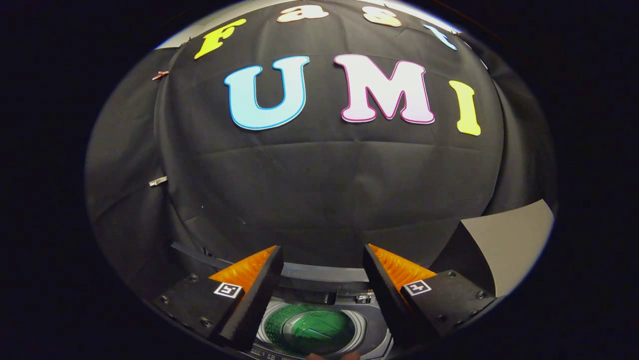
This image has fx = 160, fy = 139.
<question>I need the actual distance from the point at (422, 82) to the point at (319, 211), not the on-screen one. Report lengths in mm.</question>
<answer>~695 mm.</answer>
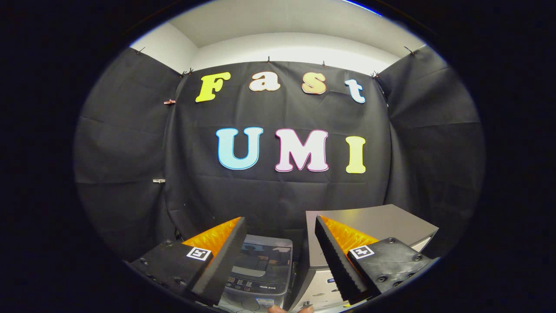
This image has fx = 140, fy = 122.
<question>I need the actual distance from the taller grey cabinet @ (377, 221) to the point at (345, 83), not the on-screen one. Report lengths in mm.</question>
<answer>~1172 mm.</answer>
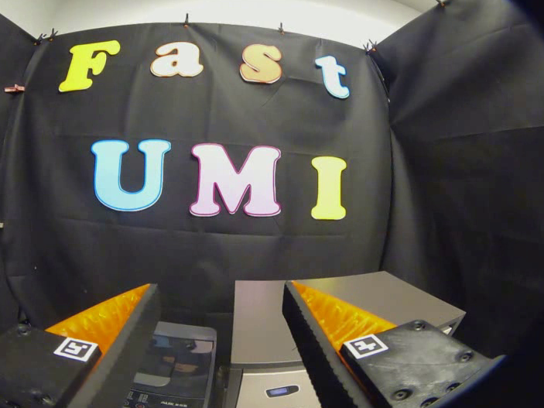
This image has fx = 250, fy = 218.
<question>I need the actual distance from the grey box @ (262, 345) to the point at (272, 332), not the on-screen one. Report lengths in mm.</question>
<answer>~41 mm.</answer>
